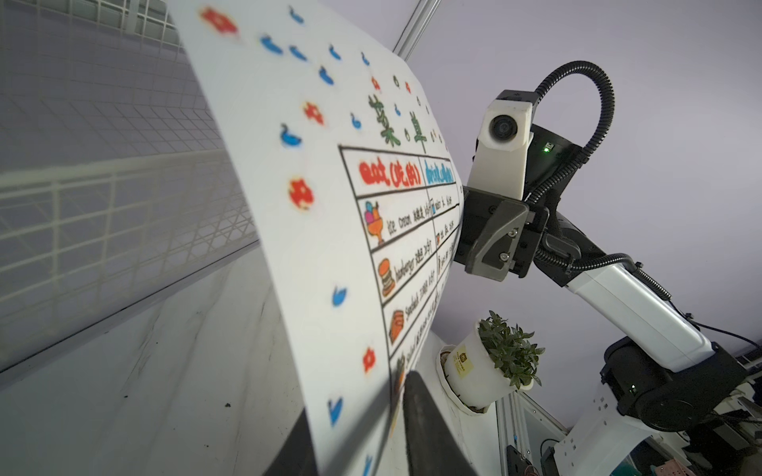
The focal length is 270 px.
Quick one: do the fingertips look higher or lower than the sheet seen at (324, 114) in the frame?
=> lower
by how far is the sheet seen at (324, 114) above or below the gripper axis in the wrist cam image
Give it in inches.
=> up by 3.3 in
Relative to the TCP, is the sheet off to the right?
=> no
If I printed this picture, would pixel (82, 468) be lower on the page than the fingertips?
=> yes
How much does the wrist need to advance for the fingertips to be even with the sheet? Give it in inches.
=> 0.3 in
